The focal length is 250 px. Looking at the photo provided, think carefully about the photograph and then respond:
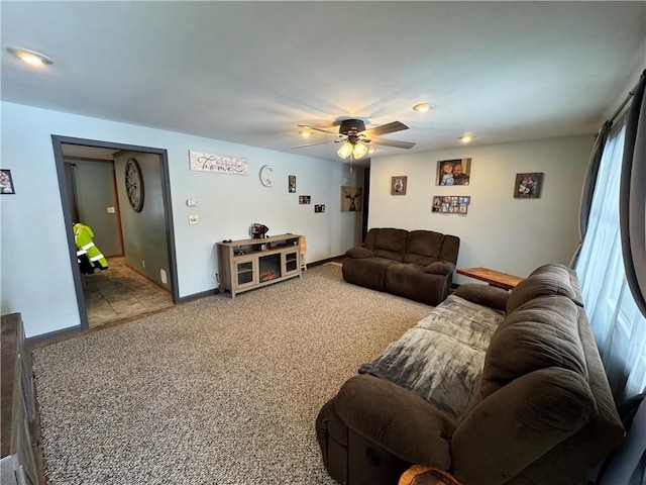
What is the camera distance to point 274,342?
266cm

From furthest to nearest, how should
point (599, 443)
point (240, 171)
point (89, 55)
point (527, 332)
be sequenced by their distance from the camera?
point (240, 171), point (89, 55), point (527, 332), point (599, 443)

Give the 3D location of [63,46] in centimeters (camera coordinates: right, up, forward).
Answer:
(-144, 108, 141)

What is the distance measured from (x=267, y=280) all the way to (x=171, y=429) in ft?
8.74

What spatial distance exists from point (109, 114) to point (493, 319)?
13.9ft

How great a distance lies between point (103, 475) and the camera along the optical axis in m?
1.40

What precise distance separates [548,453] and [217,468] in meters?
1.58

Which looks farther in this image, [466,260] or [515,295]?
[466,260]

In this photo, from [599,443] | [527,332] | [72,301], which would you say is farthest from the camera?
[72,301]

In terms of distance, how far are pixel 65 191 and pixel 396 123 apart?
3346 millimetres

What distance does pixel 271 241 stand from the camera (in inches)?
175

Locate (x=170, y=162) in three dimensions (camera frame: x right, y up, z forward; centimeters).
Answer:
(-199, 105, 332)

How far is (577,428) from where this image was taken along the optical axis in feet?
2.46

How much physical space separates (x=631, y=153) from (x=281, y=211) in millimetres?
4221

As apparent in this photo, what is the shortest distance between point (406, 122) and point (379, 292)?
2.49 meters

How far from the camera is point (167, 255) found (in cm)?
379

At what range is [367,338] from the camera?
2.72 meters

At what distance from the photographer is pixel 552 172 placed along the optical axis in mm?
3412

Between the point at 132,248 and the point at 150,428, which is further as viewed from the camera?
the point at 132,248

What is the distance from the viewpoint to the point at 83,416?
1.75 meters

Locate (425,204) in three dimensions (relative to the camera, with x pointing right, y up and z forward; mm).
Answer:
(1839, 679, 4566)

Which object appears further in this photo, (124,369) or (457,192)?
(457,192)

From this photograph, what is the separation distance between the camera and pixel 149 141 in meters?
3.13
